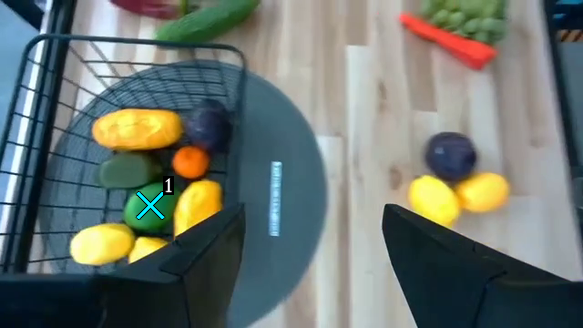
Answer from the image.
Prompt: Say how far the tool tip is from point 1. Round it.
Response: 29 cm

